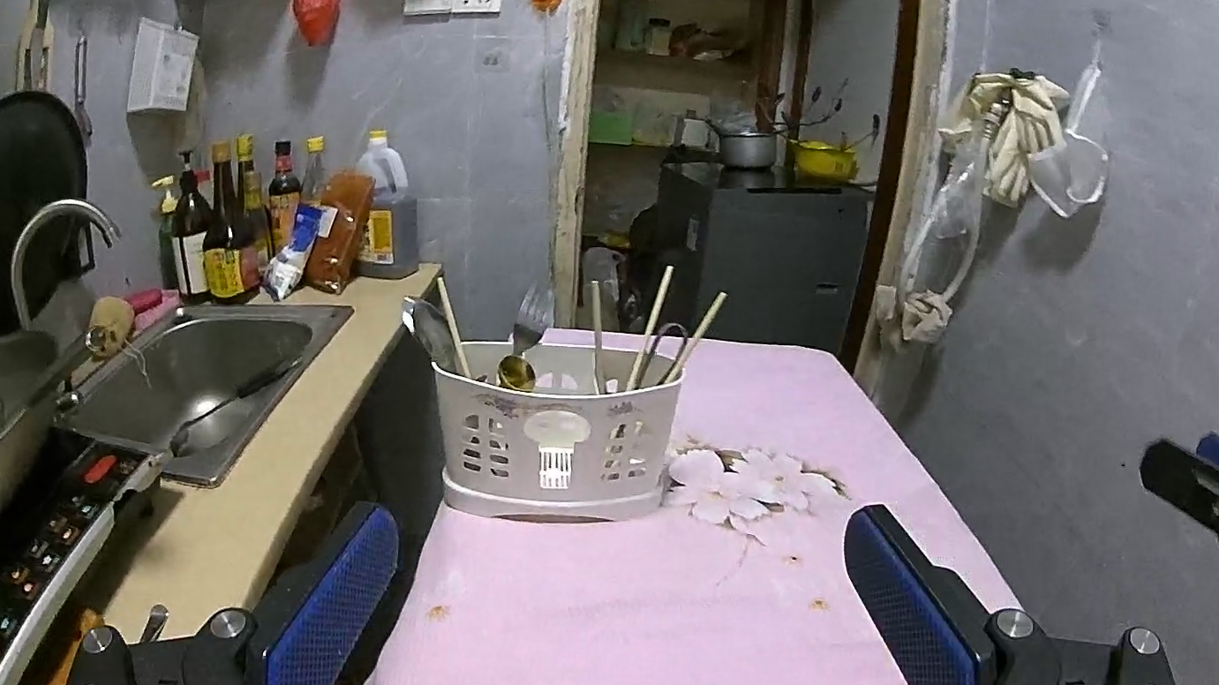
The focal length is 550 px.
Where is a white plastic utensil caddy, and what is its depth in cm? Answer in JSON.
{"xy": [564, 448], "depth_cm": 39.0}
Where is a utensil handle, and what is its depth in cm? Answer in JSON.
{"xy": [465, 372], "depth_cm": 40.0}
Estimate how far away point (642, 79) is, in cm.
200.1
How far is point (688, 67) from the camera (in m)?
2.019
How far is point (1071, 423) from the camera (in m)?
0.676
